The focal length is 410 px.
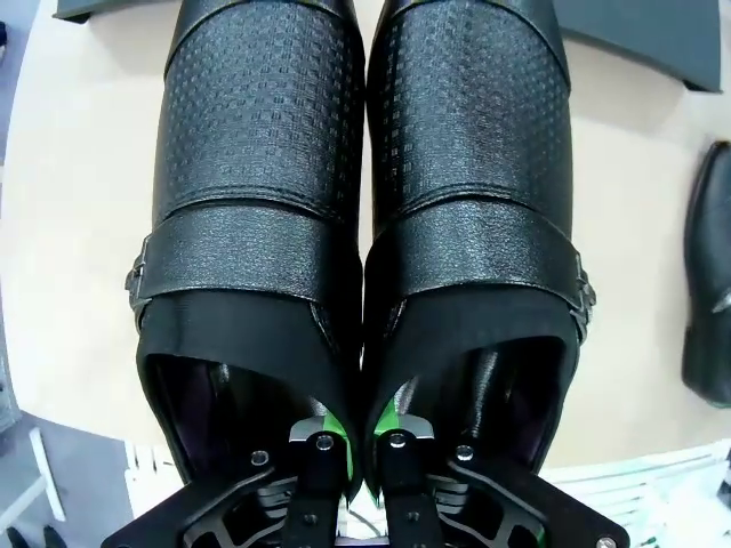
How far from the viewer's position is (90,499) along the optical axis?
1252 mm

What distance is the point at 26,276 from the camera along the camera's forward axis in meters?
0.31

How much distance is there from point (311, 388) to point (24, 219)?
0.39 meters

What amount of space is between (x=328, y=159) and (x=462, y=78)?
0.05m

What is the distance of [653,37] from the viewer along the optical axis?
24.5 cm

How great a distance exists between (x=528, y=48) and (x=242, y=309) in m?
0.11

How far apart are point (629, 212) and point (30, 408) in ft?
2.13

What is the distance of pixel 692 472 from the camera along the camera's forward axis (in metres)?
0.52

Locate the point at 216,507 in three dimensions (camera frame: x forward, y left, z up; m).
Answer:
(0.086, 0.036, -0.055)

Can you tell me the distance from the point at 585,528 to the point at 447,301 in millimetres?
65

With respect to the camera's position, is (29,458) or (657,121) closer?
(657,121)

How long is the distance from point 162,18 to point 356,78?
298 mm

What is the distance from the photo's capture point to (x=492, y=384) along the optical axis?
0.13 m

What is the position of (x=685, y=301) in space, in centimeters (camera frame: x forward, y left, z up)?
(34.6, -34.1, -2.3)

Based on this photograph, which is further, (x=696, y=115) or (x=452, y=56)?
(x=696, y=115)

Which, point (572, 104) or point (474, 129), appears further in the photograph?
point (572, 104)

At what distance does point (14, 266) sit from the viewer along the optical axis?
12.27 inches

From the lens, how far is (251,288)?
0.10 metres

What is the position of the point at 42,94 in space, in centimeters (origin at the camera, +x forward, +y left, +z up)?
(29.2, 32.0, 18.6)

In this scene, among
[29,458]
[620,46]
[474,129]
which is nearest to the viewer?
[474,129]

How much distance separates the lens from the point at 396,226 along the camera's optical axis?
117 mm

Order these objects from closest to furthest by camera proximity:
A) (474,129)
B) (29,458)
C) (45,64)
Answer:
(474,129), (45,64), (29,458)

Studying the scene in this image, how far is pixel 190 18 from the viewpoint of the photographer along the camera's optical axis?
0.370 ft
